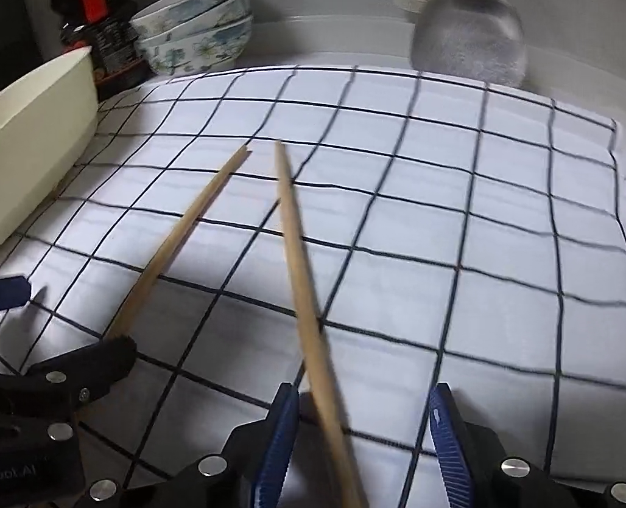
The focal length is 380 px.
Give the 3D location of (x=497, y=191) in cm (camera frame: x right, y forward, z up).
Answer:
(9.8, 18.4, 3.7)

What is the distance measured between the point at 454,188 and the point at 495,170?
0.035 metres

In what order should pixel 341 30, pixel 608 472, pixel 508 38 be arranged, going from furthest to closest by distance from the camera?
pixel 341 30, pixel 508 38, pixel 608 472

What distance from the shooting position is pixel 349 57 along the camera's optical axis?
0.351 m

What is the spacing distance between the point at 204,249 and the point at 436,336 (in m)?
0.113

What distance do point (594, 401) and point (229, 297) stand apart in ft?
0.498

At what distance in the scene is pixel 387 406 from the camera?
11.8 cm

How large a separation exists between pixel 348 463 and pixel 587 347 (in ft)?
0.338

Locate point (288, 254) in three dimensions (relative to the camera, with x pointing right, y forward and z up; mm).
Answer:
(-11, 167, 0)

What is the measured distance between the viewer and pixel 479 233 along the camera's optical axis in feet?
0.536

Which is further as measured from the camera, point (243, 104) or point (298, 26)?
point (298, 26)

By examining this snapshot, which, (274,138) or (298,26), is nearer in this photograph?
(274,138)

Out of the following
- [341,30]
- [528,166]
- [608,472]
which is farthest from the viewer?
[341,30]

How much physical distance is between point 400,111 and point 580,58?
233mm

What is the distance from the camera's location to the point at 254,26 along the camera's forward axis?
0.363 metres

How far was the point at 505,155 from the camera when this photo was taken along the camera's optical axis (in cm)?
20.0

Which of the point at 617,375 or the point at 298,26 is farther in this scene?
the point at 298,26

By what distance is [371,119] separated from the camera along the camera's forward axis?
0.232 meters

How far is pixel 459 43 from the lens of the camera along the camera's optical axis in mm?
237

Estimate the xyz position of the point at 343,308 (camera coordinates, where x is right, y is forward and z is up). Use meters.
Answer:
(0.012, 0.147, -0.021)

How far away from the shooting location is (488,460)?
0.069 m

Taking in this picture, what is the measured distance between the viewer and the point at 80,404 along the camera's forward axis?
101 mm

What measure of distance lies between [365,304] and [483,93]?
0.175m
